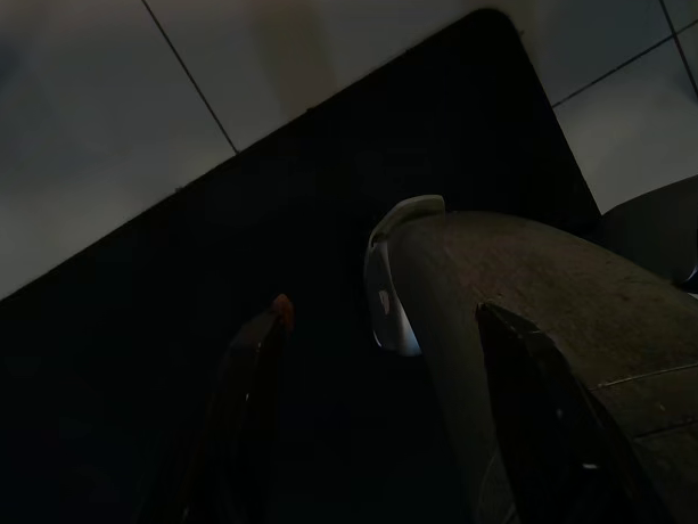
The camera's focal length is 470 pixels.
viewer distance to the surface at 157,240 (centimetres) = 55.9
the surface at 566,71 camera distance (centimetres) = 56.7
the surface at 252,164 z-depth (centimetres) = 55.2
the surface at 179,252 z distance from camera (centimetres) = 56.3
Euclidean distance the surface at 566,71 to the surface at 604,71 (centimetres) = 5.0
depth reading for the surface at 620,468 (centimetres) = 6.5
